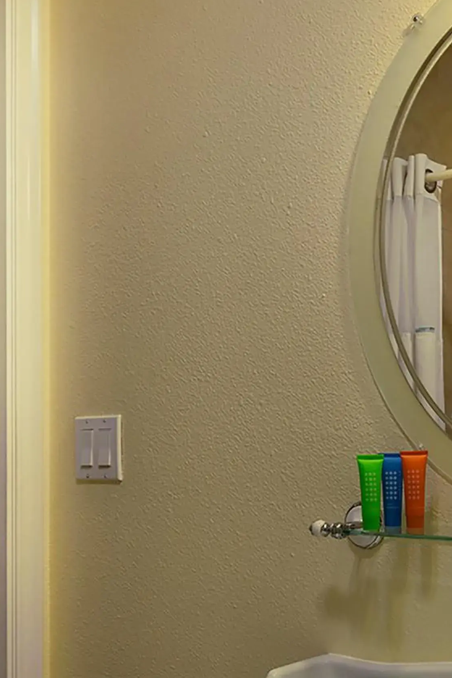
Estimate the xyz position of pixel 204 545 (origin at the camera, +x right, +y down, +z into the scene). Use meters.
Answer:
(-0.03, 0.33, 1.46)

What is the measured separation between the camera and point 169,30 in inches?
64.3

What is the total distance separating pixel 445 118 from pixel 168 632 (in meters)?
0.90

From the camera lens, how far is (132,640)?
61.3 inches

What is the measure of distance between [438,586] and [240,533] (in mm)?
352

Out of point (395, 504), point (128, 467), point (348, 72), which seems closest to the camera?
point (395, 504)

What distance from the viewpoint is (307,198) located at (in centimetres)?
137

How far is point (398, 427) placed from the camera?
1.21 metres

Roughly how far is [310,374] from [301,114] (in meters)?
0.38

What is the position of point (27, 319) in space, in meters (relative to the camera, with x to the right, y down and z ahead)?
(-0.37, -0.03, 1.77)

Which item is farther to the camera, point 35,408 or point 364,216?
point 35,408

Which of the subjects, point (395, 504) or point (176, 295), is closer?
point (395, 504)

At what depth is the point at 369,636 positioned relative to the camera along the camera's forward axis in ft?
4.00

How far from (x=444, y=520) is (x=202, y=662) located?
51 centimetres

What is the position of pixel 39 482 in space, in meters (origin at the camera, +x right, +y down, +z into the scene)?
(-0.35, 0.27, 1.75)

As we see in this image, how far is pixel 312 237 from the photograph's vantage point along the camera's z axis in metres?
1.36

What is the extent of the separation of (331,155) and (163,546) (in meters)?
0.68

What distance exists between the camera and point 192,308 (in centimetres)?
153

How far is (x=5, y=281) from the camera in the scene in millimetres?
1761

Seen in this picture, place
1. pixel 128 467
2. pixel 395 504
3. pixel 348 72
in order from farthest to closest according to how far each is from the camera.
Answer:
pixel 128 467
pixel 348 72
pixel 395 504

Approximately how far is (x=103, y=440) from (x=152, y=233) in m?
0.37

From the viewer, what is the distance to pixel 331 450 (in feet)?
4.24
